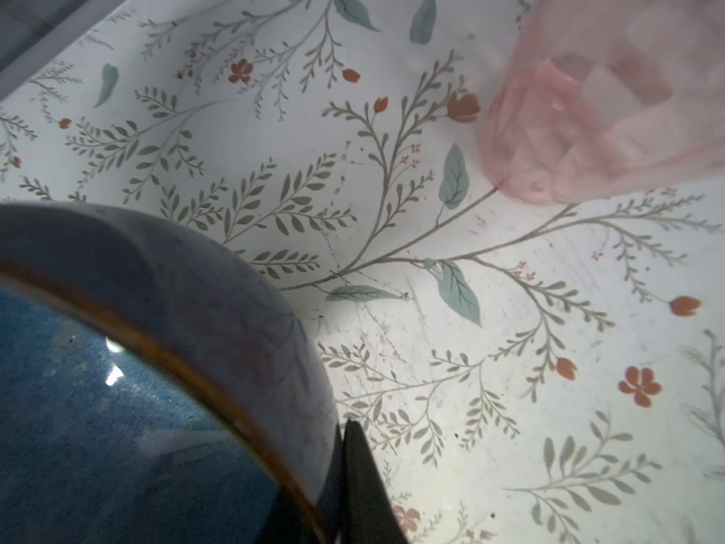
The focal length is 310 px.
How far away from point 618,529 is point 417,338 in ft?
0.394

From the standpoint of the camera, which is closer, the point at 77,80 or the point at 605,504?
the point at 605,504

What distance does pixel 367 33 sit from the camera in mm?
167

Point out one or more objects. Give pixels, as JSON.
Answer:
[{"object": "bowl", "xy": [77, 400]}]

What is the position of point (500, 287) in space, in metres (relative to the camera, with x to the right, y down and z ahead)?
(0.068, 0.007, 0.161)

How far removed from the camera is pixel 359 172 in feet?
0.546

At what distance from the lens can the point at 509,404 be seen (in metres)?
0.160

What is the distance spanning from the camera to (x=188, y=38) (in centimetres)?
17.3

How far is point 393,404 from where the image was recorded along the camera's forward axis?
164mm

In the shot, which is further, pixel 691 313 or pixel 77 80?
pixel 77 80

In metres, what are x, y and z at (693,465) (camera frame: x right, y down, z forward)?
(0.148, 0.081, 0.155)

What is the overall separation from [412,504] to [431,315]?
3.61 inches

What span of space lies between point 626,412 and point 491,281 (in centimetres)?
8.2

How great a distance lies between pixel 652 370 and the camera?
0.157m

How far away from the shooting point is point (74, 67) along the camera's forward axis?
0.584 ft

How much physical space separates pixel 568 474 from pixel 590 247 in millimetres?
102

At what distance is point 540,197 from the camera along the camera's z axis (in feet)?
0.526
